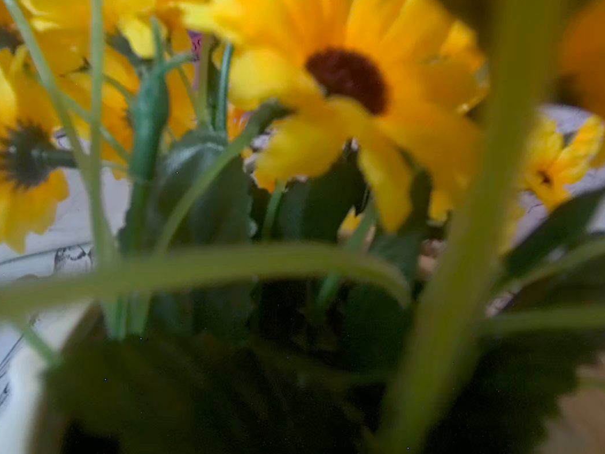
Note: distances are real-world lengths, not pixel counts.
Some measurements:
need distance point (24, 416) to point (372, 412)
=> Roughly 6.3cm
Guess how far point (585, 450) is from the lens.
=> Roughly 7.4cm
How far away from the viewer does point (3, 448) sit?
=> Roughly 6.1cm
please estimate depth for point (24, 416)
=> Roughly 6.4cm
